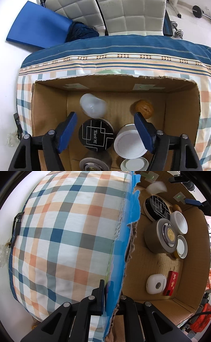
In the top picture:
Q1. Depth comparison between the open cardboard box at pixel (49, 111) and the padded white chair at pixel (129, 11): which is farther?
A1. the padded white chair

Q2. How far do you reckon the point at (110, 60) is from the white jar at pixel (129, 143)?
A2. 18.6 centimeters

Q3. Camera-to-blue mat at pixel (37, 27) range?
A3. 39.7 centimeters

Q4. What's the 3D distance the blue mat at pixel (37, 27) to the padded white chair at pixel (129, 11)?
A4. 58.1 centimeters

